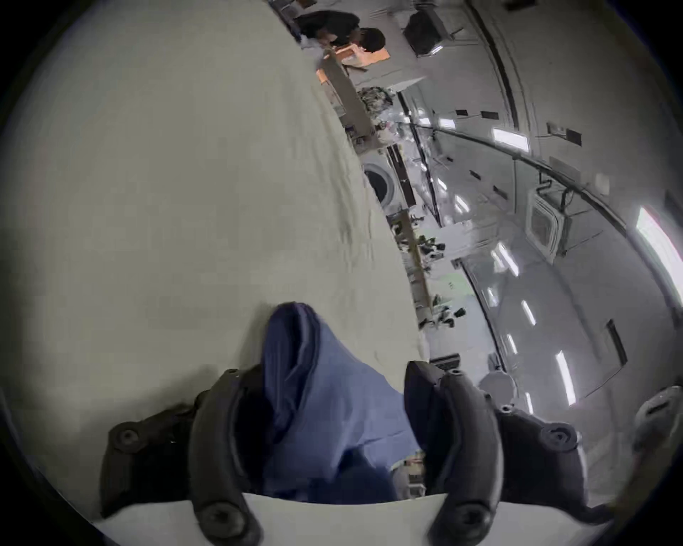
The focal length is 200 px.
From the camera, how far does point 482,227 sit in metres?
6.079

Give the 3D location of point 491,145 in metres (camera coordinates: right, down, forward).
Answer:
(3.723, -3.198, 3.443)

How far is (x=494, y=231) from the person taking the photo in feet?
20.008

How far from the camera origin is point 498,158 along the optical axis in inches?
207.19

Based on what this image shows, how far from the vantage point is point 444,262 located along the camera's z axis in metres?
7.146

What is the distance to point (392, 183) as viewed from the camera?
1.522m

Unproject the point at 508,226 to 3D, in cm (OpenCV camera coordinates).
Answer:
(625.4, -176.3, 582.6)

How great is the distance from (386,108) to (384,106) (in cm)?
4.7

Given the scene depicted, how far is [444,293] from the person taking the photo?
5.171 metres

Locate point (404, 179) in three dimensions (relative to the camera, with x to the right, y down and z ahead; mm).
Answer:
(512, -764, 1483)

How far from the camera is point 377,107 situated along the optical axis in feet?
4.097

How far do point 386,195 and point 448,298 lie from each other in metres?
4.411

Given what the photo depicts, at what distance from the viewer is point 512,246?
626.4cm

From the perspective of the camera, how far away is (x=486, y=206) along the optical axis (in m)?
6.476
